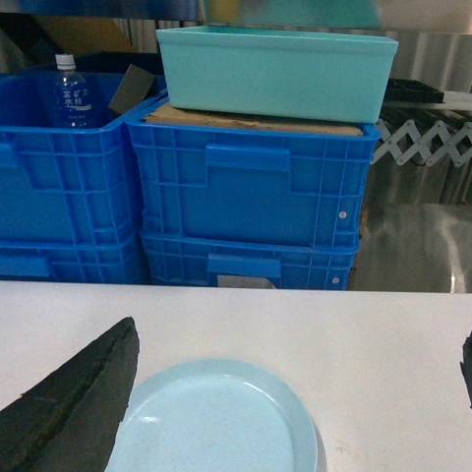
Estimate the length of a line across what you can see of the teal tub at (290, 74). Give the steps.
Actual size: about 29.8 cm
Endpoints: (163, 65), (388, 81)
Apparent size = sqrt((388 - 163)^2 + (81 - 65)^2) = 226 px
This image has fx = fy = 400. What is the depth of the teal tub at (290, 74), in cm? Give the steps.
Depth = focal length * actual size / apparent size = 400 * 29.8 / 226 = 52.7 cm
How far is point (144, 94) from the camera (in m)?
0.63
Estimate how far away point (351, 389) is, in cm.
40.0
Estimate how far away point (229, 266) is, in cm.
56.0
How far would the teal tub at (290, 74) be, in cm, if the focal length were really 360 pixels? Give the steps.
Depth = focal length * actual size / apparent size = 360 * 29.8 / 226 = 47.5 cm
